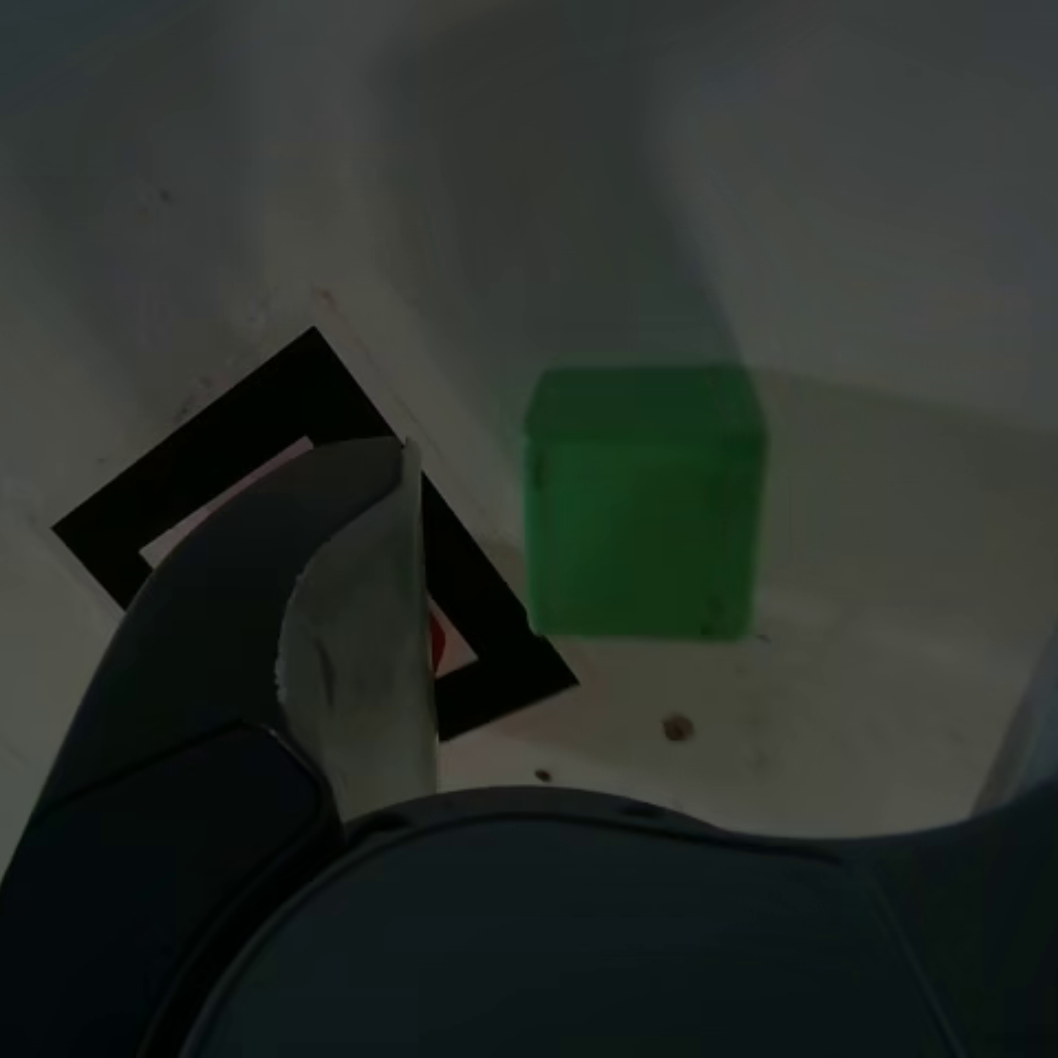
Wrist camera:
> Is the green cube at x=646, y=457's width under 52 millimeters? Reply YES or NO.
YES
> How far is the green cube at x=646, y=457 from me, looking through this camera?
In this image, the depth of the green cube at x=646, y=457 is roughly 140 millimeters.
